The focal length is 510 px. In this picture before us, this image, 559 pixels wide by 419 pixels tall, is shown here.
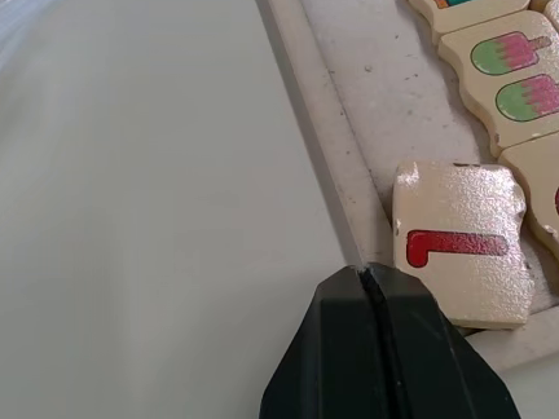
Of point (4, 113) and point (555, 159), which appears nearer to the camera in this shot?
point (555, 159)

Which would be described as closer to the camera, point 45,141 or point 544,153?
point 544,153

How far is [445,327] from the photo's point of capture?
7.3 cm

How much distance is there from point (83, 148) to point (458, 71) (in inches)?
3.80

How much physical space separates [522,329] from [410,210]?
3.3 cm

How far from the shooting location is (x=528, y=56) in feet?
0.393

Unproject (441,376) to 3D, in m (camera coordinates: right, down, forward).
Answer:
(0.021, 0.022, 0.064)

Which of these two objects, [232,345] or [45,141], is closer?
[232,345]

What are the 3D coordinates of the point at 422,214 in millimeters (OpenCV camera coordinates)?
(30, 1, 106)

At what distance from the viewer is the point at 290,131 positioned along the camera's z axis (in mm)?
126

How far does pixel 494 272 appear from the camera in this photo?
9.8 centimetres

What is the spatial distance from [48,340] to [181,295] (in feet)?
0.101

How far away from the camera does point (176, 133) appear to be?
0.133 meters

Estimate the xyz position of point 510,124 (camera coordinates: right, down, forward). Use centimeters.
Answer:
(5.2, -1.9, 11.3)

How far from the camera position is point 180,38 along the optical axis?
14.7cm

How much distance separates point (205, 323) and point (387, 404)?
0.054 meters

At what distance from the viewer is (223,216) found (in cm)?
12.0

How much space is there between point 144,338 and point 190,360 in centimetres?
1.2

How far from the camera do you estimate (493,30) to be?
12.5cm

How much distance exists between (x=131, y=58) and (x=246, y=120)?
4.1 cm

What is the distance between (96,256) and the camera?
0.398 feet
